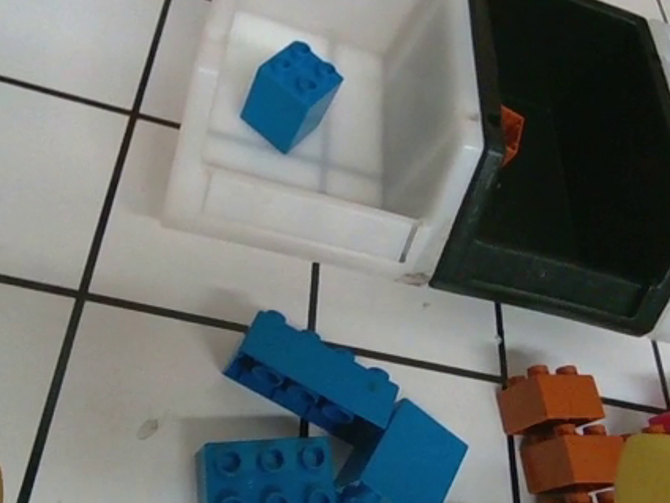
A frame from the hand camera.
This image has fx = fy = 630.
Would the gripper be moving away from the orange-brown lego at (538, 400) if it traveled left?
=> Yes.
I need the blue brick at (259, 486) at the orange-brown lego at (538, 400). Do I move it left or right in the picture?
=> Right.
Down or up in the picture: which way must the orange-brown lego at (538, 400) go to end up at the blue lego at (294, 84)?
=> Up.
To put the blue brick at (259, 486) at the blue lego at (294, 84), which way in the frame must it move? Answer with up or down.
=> Up.
